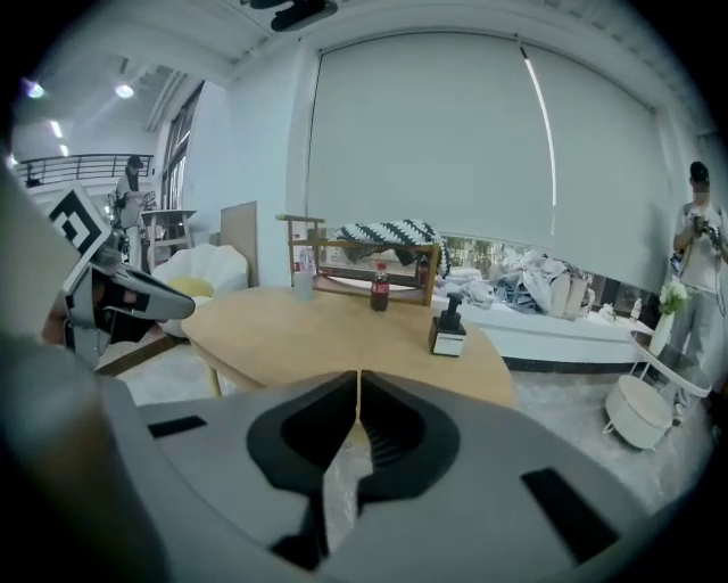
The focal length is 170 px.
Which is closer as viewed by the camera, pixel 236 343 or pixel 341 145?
pixel 236 343

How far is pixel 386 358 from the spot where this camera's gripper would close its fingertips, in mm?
274

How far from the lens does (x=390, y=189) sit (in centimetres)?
101.5

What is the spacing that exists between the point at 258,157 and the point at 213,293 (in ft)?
3.791

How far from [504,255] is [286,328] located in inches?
56.40

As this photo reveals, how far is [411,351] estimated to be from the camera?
379 millimetres

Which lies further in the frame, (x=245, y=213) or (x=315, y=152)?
(x=245, y=213)

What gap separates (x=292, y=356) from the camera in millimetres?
340

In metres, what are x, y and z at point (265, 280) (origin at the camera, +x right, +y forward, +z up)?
(-0.815, 1.348, 0.067)

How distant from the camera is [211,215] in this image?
1.491m

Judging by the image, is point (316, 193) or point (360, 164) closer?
point (360, 164)

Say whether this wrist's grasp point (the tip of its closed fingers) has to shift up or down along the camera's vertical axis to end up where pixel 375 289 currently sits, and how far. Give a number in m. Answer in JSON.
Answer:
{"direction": "up", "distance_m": 0.049}

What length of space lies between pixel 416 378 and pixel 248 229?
160.7cm

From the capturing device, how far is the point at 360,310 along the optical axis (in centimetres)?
59.4

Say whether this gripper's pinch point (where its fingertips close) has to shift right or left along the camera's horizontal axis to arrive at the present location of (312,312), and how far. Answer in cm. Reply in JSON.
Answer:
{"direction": "left", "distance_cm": 15.8}

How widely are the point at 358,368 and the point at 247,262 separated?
147.3cm

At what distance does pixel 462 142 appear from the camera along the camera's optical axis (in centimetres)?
77.3

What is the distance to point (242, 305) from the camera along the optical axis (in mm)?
571

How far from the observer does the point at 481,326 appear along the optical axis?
0.852m

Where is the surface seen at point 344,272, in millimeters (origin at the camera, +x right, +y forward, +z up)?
(-118, 1121, 104)

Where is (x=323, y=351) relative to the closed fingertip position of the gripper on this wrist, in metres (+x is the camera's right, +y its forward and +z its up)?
(-0.079, 0.263, -0.088)

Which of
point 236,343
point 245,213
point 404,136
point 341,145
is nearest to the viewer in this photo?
point 236,343

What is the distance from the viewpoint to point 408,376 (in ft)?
0.994

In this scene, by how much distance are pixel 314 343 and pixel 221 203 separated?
1.937 m

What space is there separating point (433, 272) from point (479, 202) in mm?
661

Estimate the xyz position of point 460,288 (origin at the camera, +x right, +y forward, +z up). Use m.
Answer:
(0.572, 0.927, -0.001)

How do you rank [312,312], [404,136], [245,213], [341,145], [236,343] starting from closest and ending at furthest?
[236,343]
[312,312]
[404,136]
[341,145]
[245,213]
